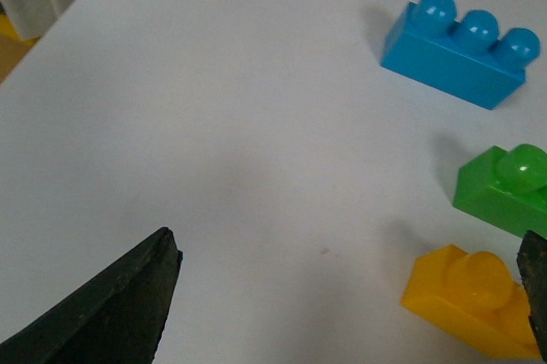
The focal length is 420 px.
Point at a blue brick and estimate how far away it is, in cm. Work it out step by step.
Location: (461, 54)
Endpoints: (443, 90), (478, 11)
Span in the image = √((478 − 443)² + (90 − 11)²) = 86 px
True span ≈ 6.0 cm
Distance from the camera = focal length × true span ÷ span in the image = 420 × 6.0 ÷ 86 = 29.3 cm
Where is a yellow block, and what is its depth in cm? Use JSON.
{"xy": [469, 299], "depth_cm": 18.8}
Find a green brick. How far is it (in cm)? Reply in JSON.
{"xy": [524, 188], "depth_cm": 23.2}
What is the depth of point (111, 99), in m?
0.239
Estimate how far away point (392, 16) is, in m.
0.338
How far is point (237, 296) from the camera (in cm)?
20.8
